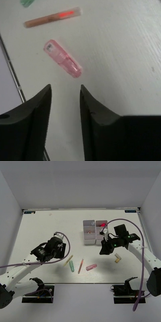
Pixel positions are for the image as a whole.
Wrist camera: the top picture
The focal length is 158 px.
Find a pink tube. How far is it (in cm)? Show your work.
Location: (62, 58)
Opposite edges: (46, 42), (79, 75)
Span in pixels = √((79 − 46)² + (75 − 42)²) = 47 px
Physical span ≈ 8.7 cm
Depth = focal length × physical span ÷ span in pixels = 158 × 8.7 ÷ 47 = 29.2 cm
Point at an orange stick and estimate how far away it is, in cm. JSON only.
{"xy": [52, 17], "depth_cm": 29.0}
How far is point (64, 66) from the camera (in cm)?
29.1
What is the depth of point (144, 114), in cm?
25.2
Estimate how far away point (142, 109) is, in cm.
25.3
